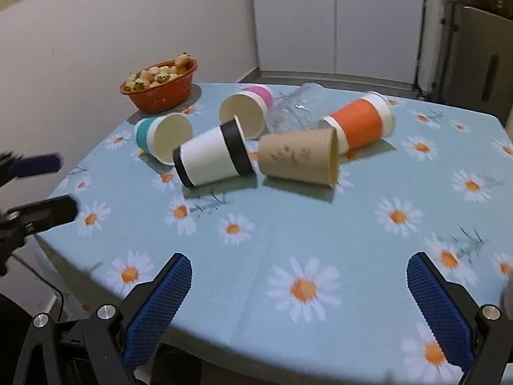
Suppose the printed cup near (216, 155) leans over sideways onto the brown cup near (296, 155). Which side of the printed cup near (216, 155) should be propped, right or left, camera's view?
Right.
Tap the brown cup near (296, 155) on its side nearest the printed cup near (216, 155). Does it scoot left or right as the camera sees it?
Right.
